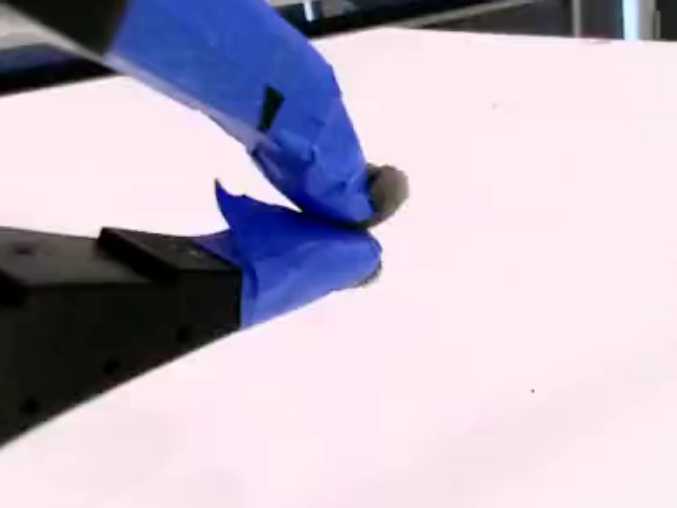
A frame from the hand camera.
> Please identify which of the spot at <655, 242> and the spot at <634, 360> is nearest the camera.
the spot at <634, 360>
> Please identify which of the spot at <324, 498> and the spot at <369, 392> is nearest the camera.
the spot at <324, 498>
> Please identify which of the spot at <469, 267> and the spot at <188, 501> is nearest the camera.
the spot at <188, 501>
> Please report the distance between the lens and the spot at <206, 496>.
0.163 meters
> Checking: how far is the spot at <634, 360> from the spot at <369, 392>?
0.071 meters
